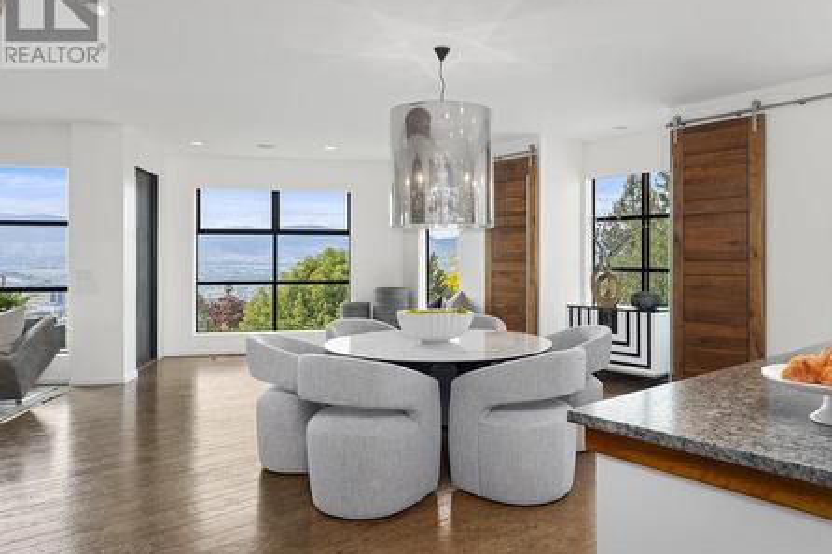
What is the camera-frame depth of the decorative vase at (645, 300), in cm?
569.9
